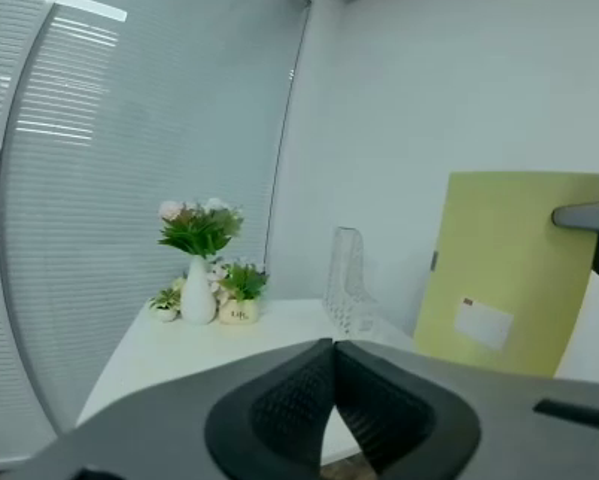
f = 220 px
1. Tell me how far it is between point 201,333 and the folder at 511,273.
approximately 66.8cm
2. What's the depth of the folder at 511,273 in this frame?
approximately 22.3cm
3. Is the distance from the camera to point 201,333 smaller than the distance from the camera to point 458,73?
yes
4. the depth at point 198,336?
approximately 54.5cm
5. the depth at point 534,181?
approximately 20.1cm
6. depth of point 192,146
approximately 83.6cm
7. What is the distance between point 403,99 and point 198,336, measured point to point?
approximately 133.3cm
